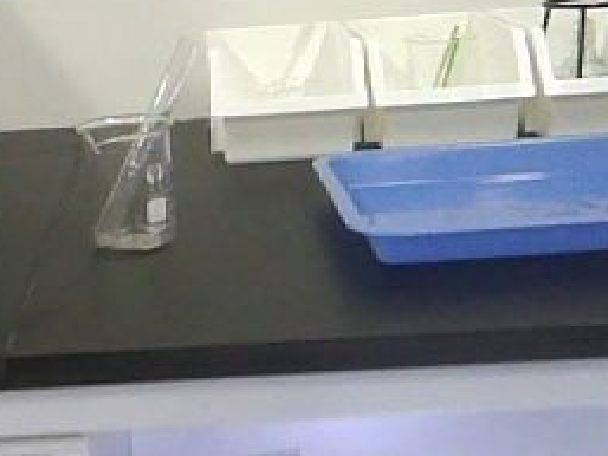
Operator: Need depth of the surface at (424,36) from the camera. Round it. Reply in plain English.
Robot: That's 136 centimetres.
Operator: how far between the surface at (301,258) and the surface at (559,164)
Round it. Reply in plain English.
Robot: ~30 centimetres
Operator: Using depth, how far is the surface at (424,36) from the surface at (533,57)? Round it. Reply in plain English.
Robot: Straight line: 21 centimetres.
Operator: What's the camera's distance to the surface at (211,3)? Round it. Reply in plain English.
Robot: It's about 139 centimetres away.
Operator: How far back from the lens is the surface at (419,249)? Round it. Reply in plain English.
Robot: Depth: 84 centimetres.
Operator: what is distance of the surface at (533,57) to the camera
Round it. Reply in plain English.
Robot: About 117 centimetres from the camera.
Operator: Please tell me the depth of the surface at (559,164) as seen from the camera. Round it. Reply in plain English.
Robot: It's about 106 centimetres away.
Operator: the depth at the surface at (57,301)? Round it. Reply in plain English.
Robot: That's 80 centimetres.
